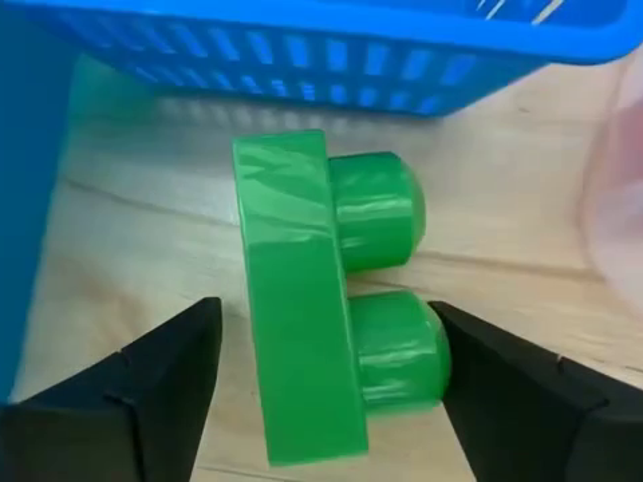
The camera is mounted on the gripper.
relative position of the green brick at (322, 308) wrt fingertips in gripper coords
3 mm left; 16 mm up; 24 mm back.
